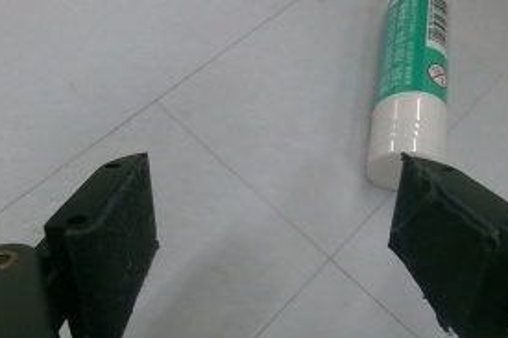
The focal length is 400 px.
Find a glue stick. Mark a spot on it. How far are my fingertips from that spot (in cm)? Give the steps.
Where the fingertips would meet: at (265, 204), depth ≈ 10.8 cm
Glue stick: at (409, 111), depth ≈ 13.6 cm
Forward = object depth - fingertip depth = 13.6 - 10.8 = 2.8 cm
Right of the fingertips ≈ 5.0 cm
Down from the fingertips ≈ -3.3 cm
Straight-line distance = sqrt(forward^2 + right^2 + down^2) = sqrt(2.8^2 + 5.0^2 + (-3.3)^2) = 6.6 cm
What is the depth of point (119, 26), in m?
0.18
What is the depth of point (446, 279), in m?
0.09
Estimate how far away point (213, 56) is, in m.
0.17
